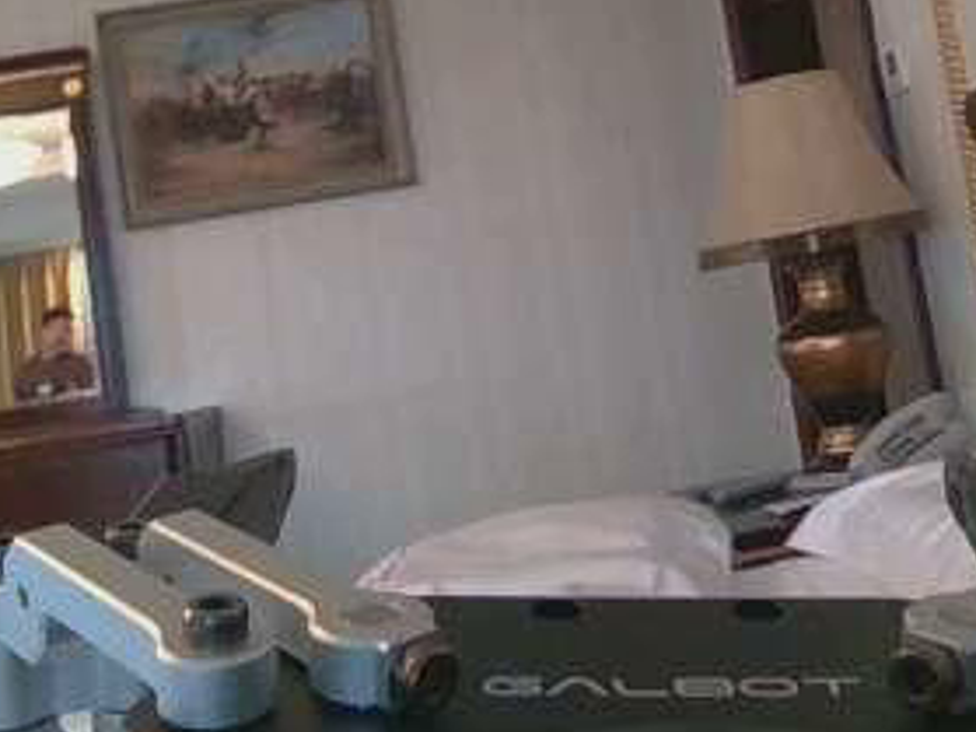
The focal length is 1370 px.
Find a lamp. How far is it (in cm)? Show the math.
Location: (809, 187)
Opposite edges: (731, 105), (887, 362)
Apparent span = sqrt((887 - 731)^2 + (362 - 105)^2) = 301 px
Physical span ≈ 52.5 cm
Depth = focal length * physical span / apparent span = 1370 * 52.5 / 301 = 239.0 cm
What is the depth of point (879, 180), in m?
2.35
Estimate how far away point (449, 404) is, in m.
3.50
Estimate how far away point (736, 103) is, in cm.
246.7
